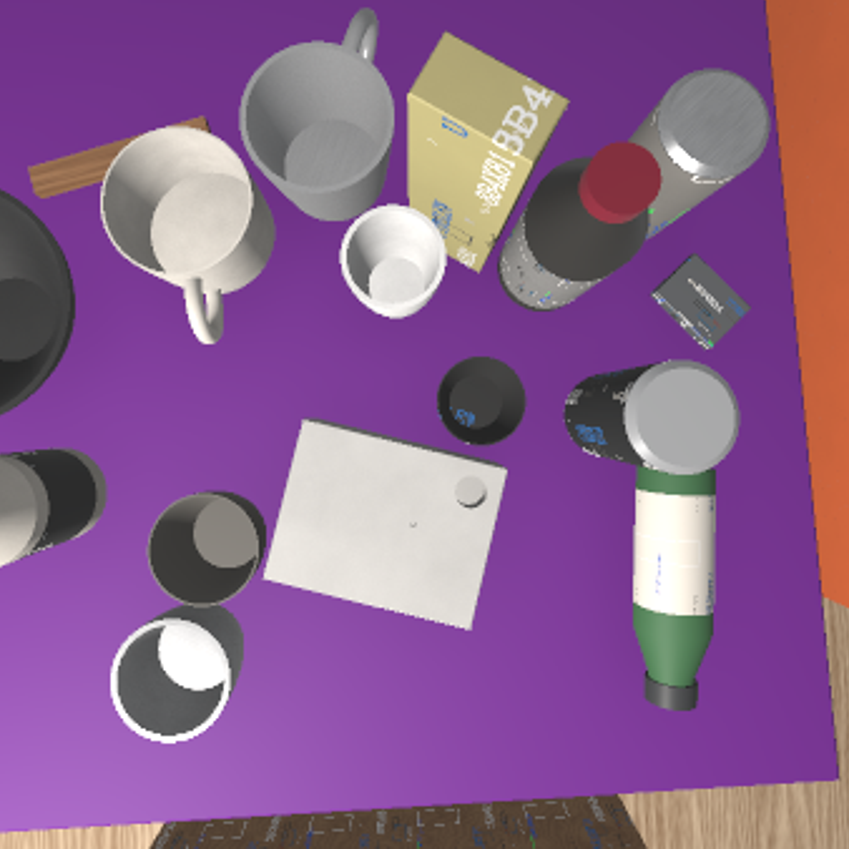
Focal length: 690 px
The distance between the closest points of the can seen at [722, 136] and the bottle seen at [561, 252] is 16 mm.
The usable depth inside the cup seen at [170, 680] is 51 mm.
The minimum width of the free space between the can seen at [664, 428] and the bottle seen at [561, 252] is 48 mm.
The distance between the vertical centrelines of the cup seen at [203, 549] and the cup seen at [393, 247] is 191 mm.
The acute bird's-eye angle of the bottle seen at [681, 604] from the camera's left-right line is 87°.
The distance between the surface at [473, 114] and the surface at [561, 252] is 91 mm.
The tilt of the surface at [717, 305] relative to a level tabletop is 0°.
